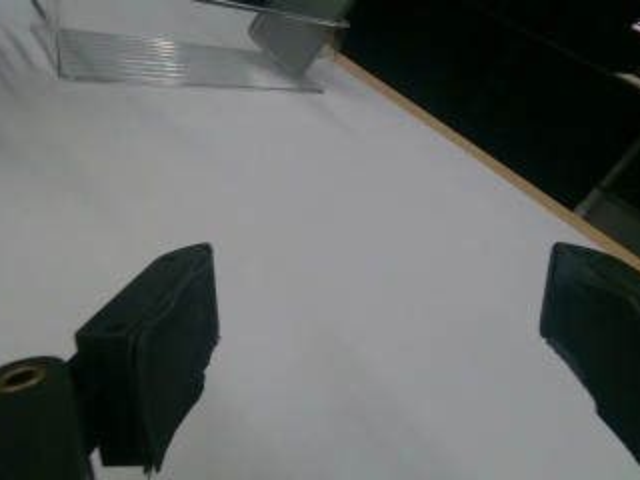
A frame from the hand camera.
Looking at this photo, what's the depth of the spot at x=365, y=27? Answer: about 1555mm
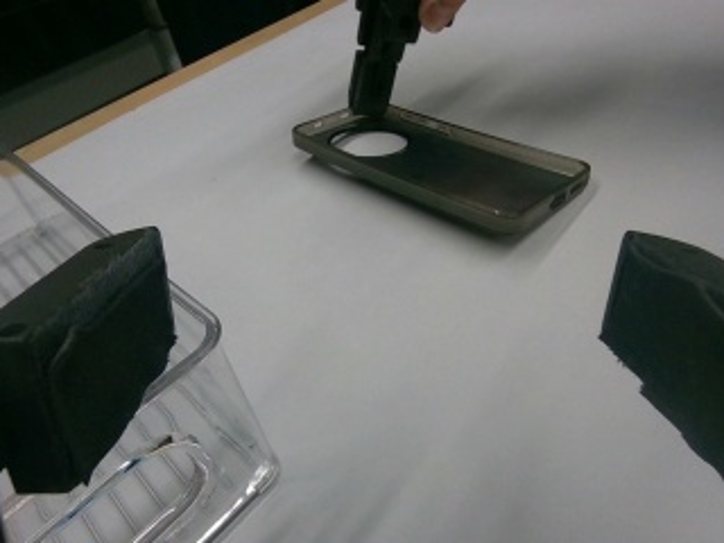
Looking at this photo, what's the depth of the spot at x=498, y=516? Answer: about 150mm
